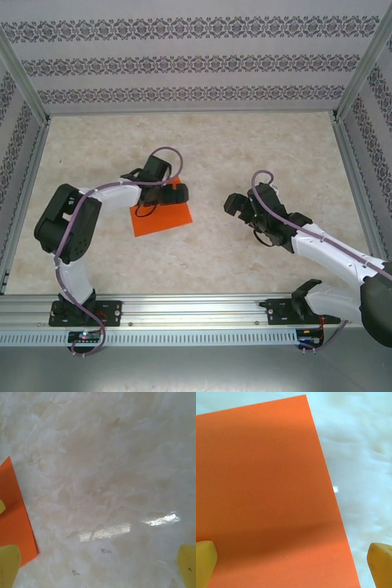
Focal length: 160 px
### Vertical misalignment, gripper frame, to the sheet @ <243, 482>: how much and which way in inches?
1.4 inches up

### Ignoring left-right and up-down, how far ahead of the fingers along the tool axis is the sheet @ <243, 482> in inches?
Roughly 0.7 inches

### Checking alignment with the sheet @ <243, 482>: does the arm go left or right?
Left

